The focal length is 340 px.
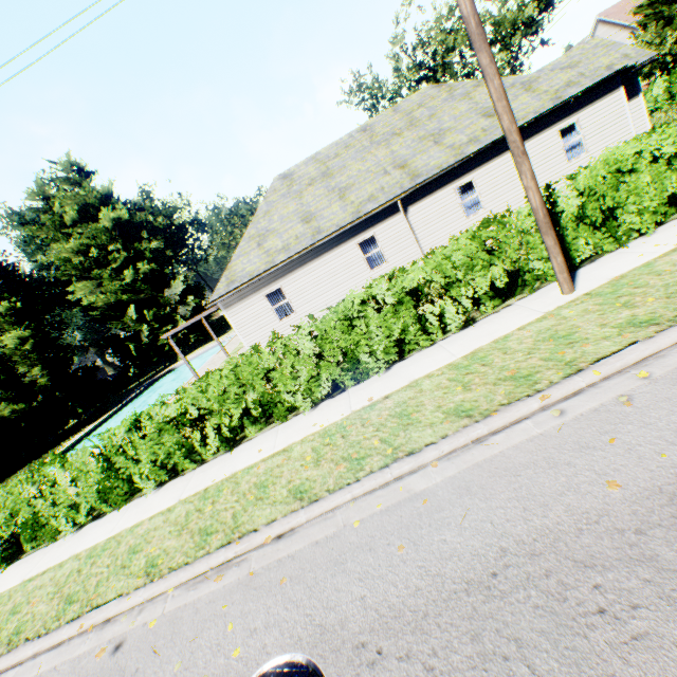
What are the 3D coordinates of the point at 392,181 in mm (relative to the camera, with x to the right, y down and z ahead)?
(2520, -7265, 15656)

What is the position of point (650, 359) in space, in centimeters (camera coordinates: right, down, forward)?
(380, 25, 412)

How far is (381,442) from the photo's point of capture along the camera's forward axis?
16.9 ft

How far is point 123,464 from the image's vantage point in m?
7.80

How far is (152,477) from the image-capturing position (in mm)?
7895

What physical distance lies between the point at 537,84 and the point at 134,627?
22.4 m

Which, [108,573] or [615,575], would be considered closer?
[615,575]

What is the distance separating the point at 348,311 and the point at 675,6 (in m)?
52.0

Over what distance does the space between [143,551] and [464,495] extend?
554 centimetres

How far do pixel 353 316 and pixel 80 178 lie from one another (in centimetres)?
4423

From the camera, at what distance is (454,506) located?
12.0ft

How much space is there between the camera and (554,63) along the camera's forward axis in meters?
16.3

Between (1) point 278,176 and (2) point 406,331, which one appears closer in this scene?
(2) point 406,331

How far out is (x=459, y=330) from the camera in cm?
739

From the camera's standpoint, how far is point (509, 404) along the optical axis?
4477 millimetres

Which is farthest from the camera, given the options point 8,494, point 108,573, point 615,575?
point 8,494

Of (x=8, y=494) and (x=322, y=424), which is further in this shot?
(x=8, y=494)

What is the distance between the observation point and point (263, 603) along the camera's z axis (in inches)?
149

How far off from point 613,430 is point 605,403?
0.45 metres

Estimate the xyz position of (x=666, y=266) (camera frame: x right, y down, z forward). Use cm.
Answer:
(536, -118, 553)

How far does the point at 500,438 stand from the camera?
4.20 meters

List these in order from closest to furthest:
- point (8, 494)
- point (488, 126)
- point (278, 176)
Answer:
point (8, 494)
point (488, 126)
point (278, 176)

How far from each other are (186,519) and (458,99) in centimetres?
2076
